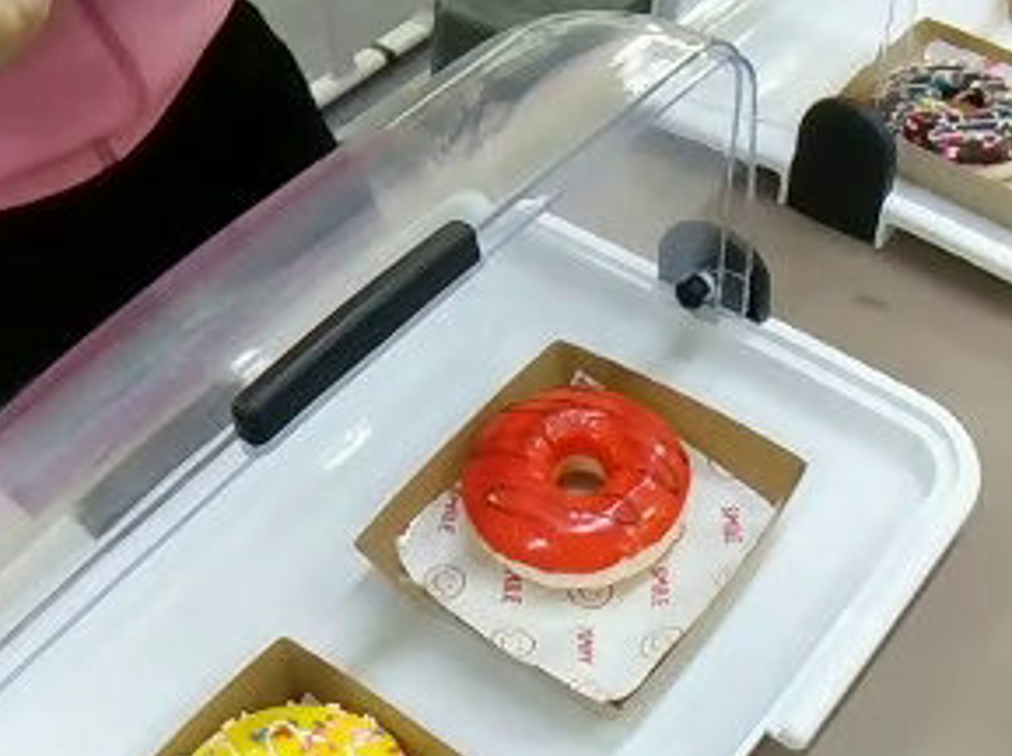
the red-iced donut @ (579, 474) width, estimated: 92 millimeters
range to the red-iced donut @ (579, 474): 519 millimeters
